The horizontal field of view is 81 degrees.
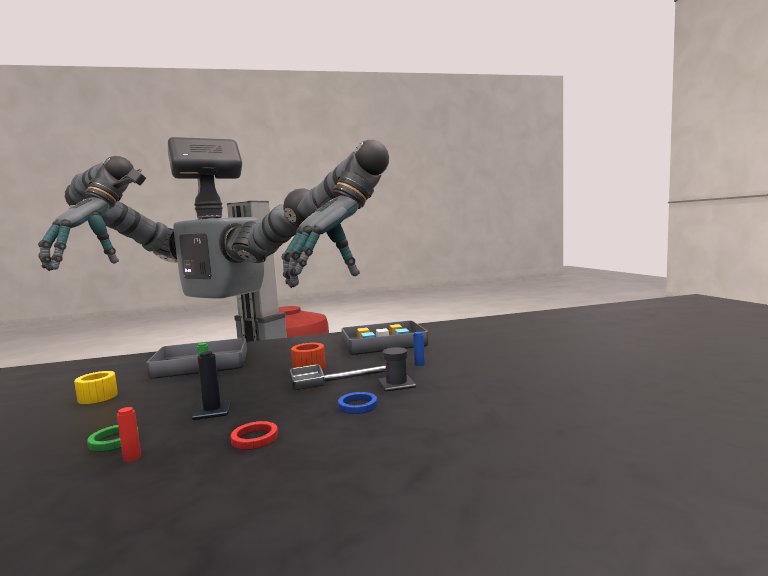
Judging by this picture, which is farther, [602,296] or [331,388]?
[602,296]

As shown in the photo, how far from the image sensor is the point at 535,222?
8.285 m

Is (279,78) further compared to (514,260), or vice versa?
(514,260)

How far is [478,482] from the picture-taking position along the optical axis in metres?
0.472

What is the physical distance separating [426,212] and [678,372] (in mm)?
7187

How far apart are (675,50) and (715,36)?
524 mm

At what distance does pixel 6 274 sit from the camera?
6486mm

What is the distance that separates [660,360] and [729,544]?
1.689 ft

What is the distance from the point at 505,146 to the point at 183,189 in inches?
214.04

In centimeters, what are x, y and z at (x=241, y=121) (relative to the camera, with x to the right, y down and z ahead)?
(-220.5, -257.6, 694.5)

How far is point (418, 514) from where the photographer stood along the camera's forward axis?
16.76 inches

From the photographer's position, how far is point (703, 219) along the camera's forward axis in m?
5.311

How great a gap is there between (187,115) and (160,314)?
3.016m

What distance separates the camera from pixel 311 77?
7.097m

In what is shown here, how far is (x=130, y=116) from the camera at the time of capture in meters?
6.597

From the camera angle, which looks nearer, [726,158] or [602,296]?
[726,158]

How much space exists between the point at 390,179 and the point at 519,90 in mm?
2827

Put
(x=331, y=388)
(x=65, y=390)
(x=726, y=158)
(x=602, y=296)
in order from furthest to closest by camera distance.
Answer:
1. (x=602, y=296)
2. (x=726, y=158)
3. (x=65, y=390)
4. (x=331, y=388)

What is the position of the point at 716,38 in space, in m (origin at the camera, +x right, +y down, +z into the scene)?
(3.685, -2.765, 4.975)

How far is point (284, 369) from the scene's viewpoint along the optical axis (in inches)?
35.22

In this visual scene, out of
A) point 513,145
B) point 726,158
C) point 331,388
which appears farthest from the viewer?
point 513,145

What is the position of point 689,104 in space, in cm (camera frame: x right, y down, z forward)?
(364.9, -219.2, 536.1)

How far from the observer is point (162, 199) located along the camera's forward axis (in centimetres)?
682.8
